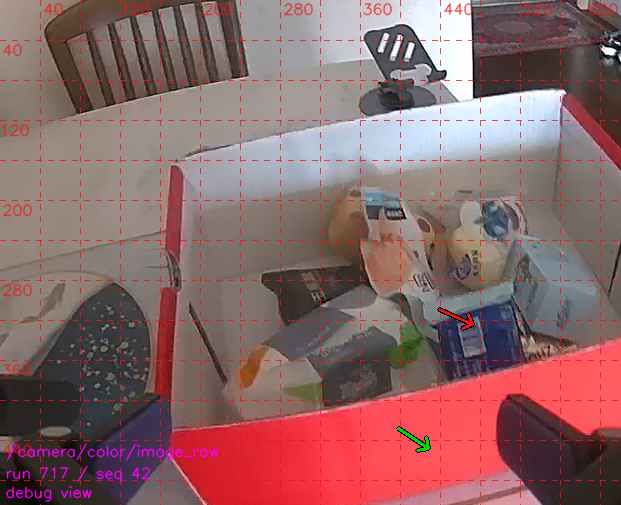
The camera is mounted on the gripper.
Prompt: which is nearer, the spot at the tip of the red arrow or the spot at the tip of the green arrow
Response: the spot at the tip of the green arrow

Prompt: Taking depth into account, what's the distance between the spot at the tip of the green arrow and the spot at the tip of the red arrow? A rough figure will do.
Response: about 8 centimeters

